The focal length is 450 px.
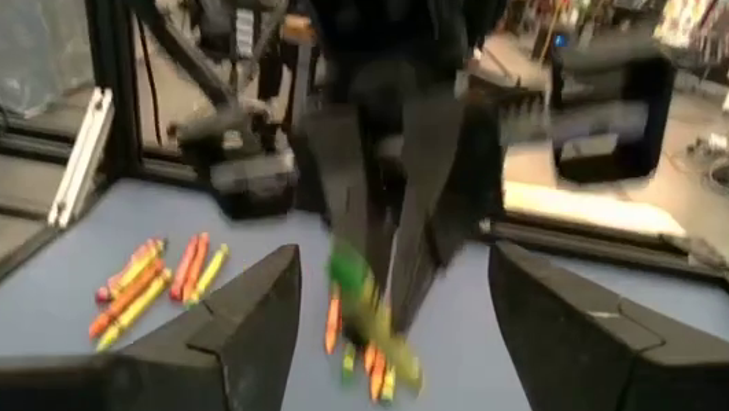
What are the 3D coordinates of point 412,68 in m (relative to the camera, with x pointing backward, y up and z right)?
(-0.168, 0.052, 0.018)

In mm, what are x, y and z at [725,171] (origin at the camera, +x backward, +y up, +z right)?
(-3239, 248, 2593)

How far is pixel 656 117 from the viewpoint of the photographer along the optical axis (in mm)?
154

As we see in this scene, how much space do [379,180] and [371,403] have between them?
22.1 centimetres

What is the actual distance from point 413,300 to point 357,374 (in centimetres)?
24.0

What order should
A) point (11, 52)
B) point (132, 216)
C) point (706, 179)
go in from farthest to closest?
1. point (706, 179)
2. point (11, 52)
3. point (132, 216)

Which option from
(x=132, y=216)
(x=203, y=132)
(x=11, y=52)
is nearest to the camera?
(x=203, y=132)

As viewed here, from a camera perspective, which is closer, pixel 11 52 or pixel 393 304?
pixel 393 304

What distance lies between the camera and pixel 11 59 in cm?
220.7

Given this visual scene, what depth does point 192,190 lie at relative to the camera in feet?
1.735

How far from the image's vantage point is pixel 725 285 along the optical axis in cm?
52.1

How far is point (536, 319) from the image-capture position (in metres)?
0.084

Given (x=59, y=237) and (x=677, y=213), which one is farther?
(x=677, y=213)

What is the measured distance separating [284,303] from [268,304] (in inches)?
0.40

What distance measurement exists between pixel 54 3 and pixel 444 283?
9.655 ft

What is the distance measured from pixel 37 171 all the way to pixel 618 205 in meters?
0.786

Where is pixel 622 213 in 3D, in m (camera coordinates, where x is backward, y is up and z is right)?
(-0.637, -0.011, 0.365)

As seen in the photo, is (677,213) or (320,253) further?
(677,213)

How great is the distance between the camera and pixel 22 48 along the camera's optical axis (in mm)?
2261

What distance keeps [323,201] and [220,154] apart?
0.213 feet

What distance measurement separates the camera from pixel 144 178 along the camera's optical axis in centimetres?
52.5

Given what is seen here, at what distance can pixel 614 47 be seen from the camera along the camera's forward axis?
14.5 centimetres

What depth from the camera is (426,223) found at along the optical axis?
13.5 cm
